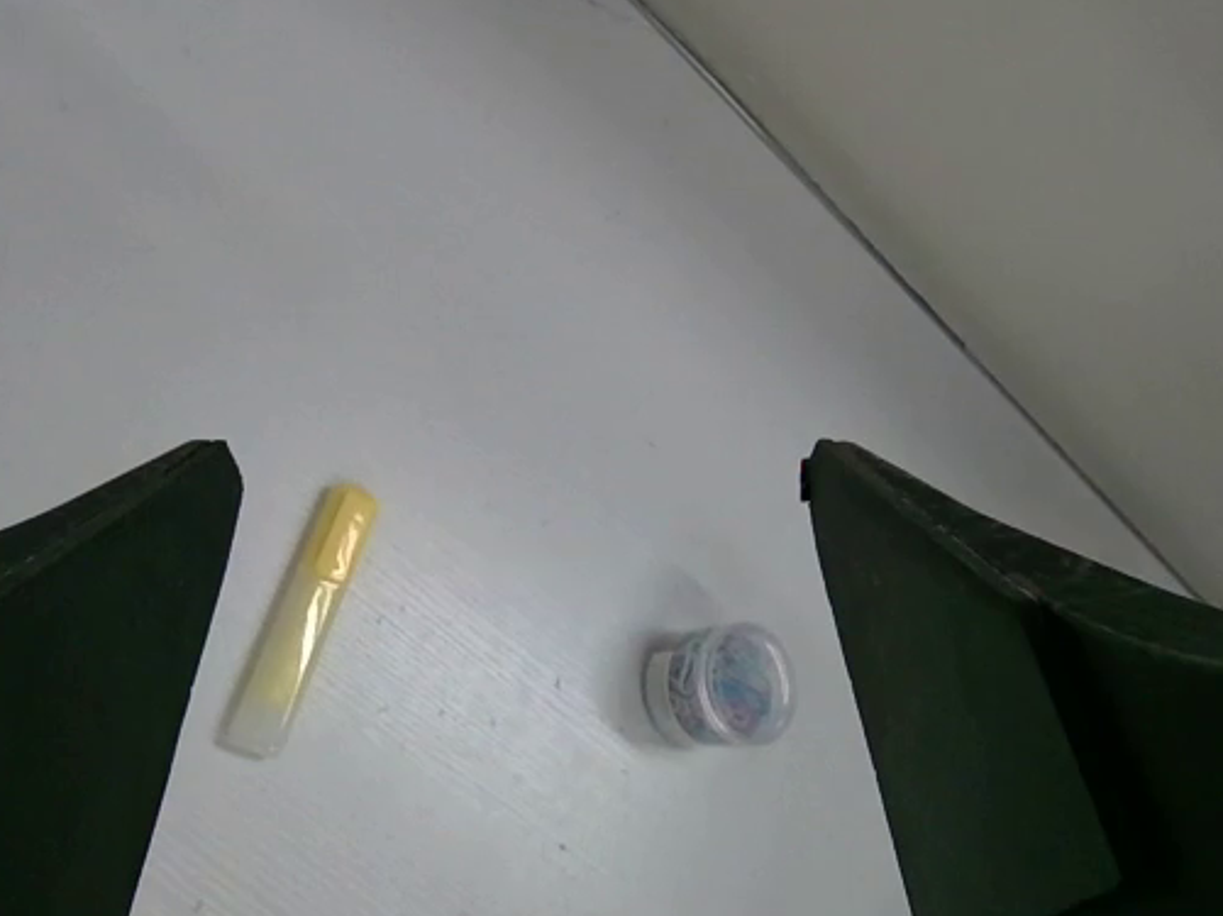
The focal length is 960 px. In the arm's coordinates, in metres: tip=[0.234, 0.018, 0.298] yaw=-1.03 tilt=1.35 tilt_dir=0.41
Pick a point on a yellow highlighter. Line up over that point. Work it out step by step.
Yellow highlighter: pixel (347, 511)
Where the gripper would land: (167, 657)
Offset right in the picture: about 0.065 m
Offset up in the picture: about 0.066 m
Picture right, in the arm's axes = (cos(yaw), sin(yaw)) = (cos(-1.03), sin(-1.03)) = (0.515, -0.857)
Picture up, in the arm's axes = (-sin(yaw), cos(yaw)) = (0.857, 0.515)
Move = offset right * picture right + offset up * picture up = 0.065 * (0.515, -0.857) + 0.066 * (0.857, 0.515) = (0.090, -0.022) m
Target = tip + move = (0.234, 0.018) + (0.090, -0.022) = (0.324, -0.004) m
Length of the move = sqrt(0.090^2 + (-0.022)^2) = 0.093 m
Already lined up (within 0.02 m)? 0.093 >= 0.02, so no
